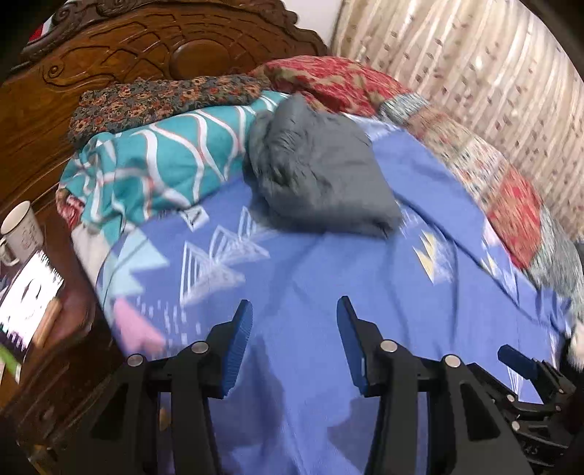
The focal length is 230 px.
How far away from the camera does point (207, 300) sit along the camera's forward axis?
0.24 meters

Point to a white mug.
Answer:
(22, 230)

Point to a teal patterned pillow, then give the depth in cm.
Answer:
[157,164], 25.7 cm

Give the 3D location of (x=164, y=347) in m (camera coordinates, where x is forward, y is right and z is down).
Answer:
(0.189, -0.131, 0.102)

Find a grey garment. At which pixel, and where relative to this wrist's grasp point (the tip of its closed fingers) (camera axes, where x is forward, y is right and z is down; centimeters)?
[317,167], offset (21.1, 4.1, -16.3)

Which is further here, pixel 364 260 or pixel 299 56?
pixel 299 56

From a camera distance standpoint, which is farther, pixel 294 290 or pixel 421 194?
pixel 421 194

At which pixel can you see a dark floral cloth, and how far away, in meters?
(153, 102), 0.318 meters

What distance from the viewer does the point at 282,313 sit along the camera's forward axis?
0.810 ft

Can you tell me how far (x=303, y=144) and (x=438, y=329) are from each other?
372 millimetres

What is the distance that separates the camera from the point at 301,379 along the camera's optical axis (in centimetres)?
20.0

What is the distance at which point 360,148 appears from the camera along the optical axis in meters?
0.40

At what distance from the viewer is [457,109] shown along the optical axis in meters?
0.80

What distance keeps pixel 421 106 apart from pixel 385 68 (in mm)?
682

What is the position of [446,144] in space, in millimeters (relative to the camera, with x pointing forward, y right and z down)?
(505, 467, -314)

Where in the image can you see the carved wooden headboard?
[127, 48]

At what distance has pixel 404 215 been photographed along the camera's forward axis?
0.45m

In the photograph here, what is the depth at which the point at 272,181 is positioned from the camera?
31.5 cm

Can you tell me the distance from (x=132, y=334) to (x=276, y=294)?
6.99 inches

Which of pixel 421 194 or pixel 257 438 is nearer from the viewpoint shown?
pixel 257 438

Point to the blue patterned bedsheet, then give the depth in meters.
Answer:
(328, 277), 0.295 meters

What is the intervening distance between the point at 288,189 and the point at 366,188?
135 millimetres

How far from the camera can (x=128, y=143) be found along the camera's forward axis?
0.23 m
